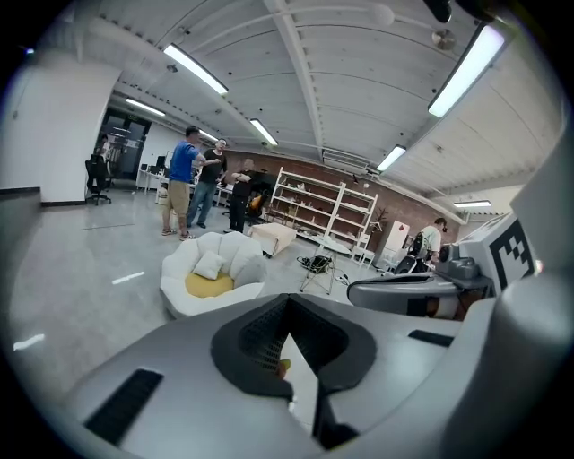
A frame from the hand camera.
(1) Is point (351, 179) nearer to the point the photo was taken from than point (367, 255)?
Solution: no
(2) Let me check the distance from point (205, 130) to point (332, 152). (in m) Leave out the unit.
Solution: 4.46
(3) Distance of point (236, 130) from the lens? (in m) Leave out the unit.
Solution: 3.88
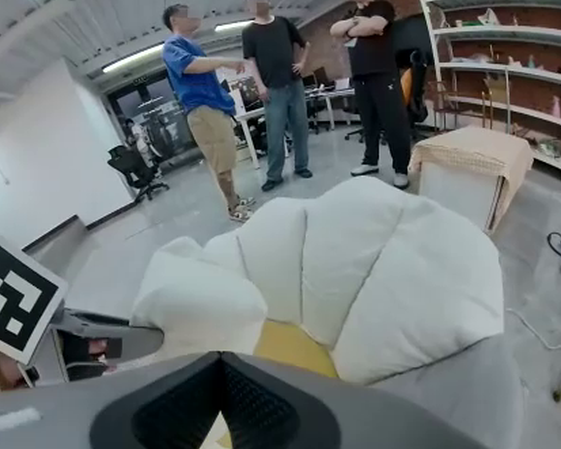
(4) Is point (59, 151) nearer to the point the photo was taken from than point (395, 227)?
Solution: no
(5) Let me check the distance from point (231, 139) to point (367, 340). (in m) Leave out the unit.
Solution: 1.35
(6) Distance of point (318, 100) from the lens? (in m) Leave out the unit.
Solution: 4.35
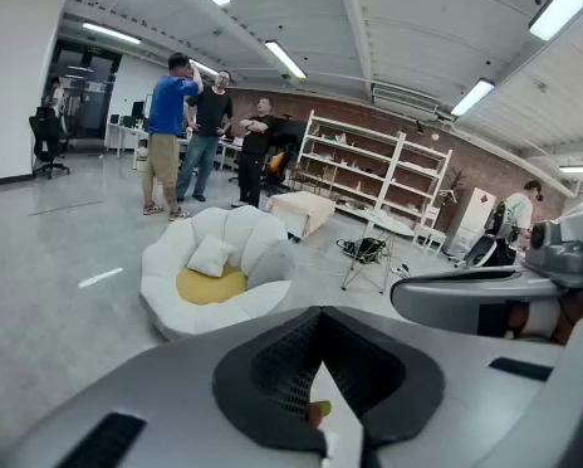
(7) Is point (148, 227) nearer to the point the photo was taken from than point (337, 150)?
Solution: yes
(8) Let me check the distance from point (214, 196) to point (403, 198). (in m) Leave out the unit.
Solution: 3.82
(9) Distance of point (405, 112) from the lens? (in m) Leave out the unit.
Solution: 3.05
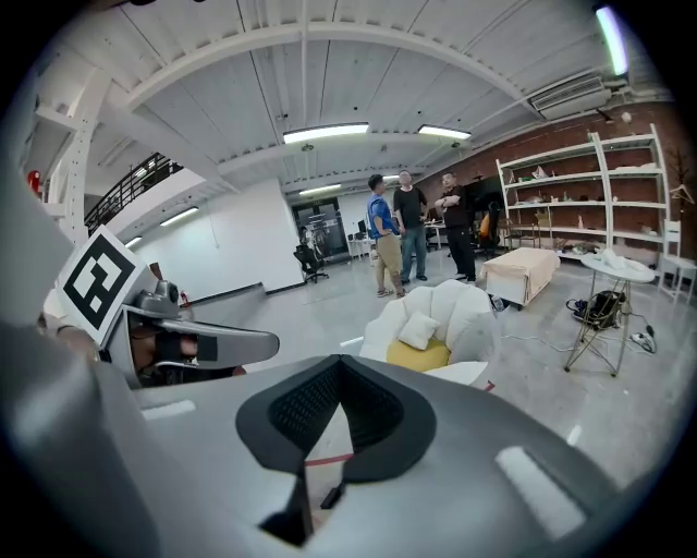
(10) Is point (371, 136) nearer to the point the photo was taken from than point (493, 266)?
Solution: no
(11) Let me check the distance from point (371, 136) to point (280, 268). (in m) Leave out the unit.
Solution: 3.53
(12) Distance of point (280, 268) from the lens? (in m) Leave out the unit.
Solution: 3.93
